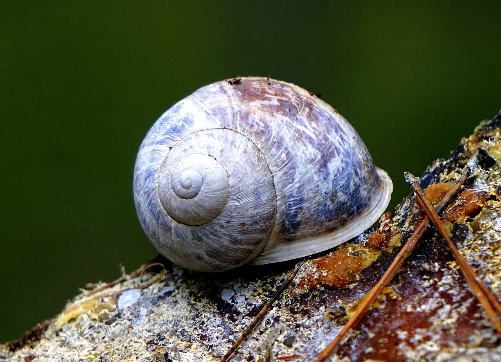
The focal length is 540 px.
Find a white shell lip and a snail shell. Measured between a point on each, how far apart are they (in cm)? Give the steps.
White shell lip: pixel (334, 234), depth ~ 6.7 cm
Snail shell: pixel (254, 177), depth ~ 6.4 cm
Difference in the image plane ~ 1.2 cm
Depth difference = 6.7 - 6.4 = 0.3 cm
Distance = sqrt(difference in the image plane**2 + depth difference**2) = sqrt(1.2**2 + 0.3**2) = 1.2 cm
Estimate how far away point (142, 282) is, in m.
0.079
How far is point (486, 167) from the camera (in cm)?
6.7
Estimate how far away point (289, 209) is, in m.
0.066
